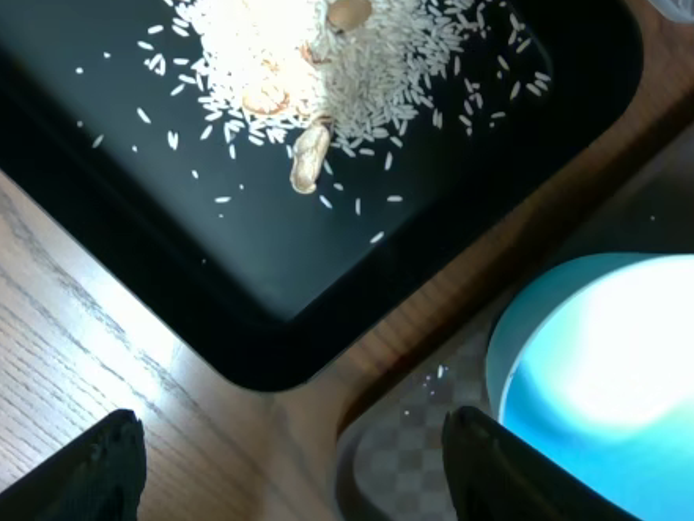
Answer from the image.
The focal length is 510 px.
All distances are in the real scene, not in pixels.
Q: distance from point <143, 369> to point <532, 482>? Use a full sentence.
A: The direct distance between point <143, 369> and point <532, 482> works out to 20.2 cm.
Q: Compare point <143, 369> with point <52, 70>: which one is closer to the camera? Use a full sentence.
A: Comparing point <143, 369> and point <52, 70>, the smaller distance from the camera belongs to point <52, 70>.
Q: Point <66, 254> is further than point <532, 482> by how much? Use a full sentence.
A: Seen from the camera, point <66, 254> lies further off than point <532, 482> by about 14.3 cm.
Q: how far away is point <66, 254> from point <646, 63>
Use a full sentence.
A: The real-world distance between point <646, 63> and point <66, 254> is approximately 25.4 cm.
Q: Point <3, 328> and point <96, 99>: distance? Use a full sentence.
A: Measured point to point, point <3, 328> and point <96, 99> are 11.3 cm apart.
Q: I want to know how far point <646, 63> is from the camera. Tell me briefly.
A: In camera coordinates, point <646, 63> has a depth of 21.8 cm.
